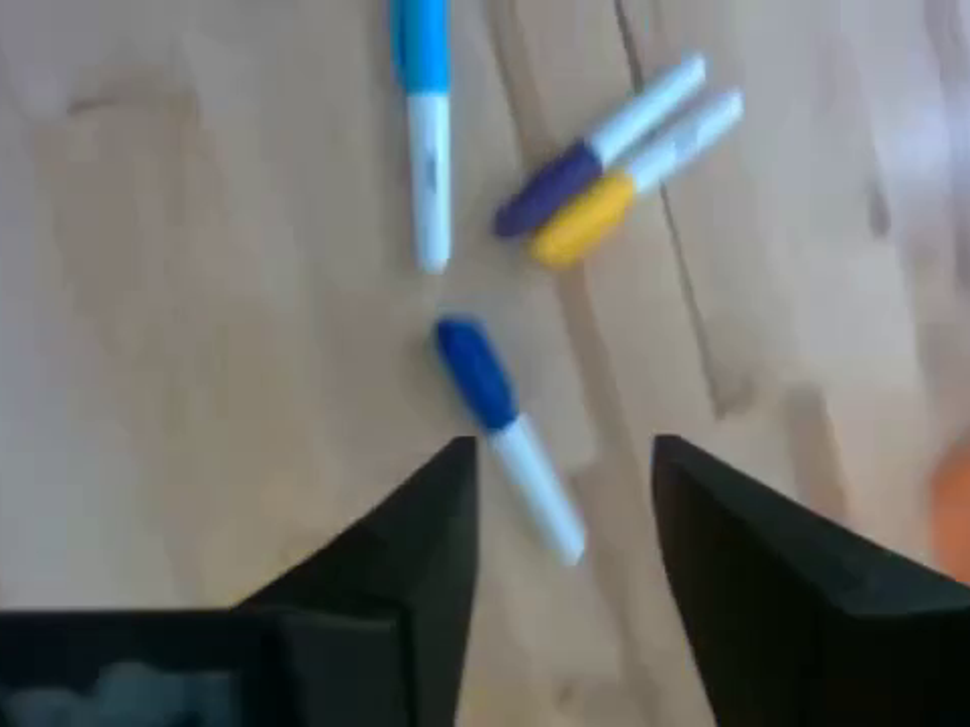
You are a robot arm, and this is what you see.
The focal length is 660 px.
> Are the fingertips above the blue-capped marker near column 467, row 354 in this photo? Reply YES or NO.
NO
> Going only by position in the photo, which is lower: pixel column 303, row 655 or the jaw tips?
pixel column 303, row 655
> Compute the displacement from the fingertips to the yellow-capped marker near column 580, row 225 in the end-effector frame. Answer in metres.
0.010 right, then 0.024 up, then 0.111 forward
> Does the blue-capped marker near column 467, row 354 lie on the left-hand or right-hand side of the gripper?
left
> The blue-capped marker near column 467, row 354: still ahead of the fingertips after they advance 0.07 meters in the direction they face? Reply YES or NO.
YES
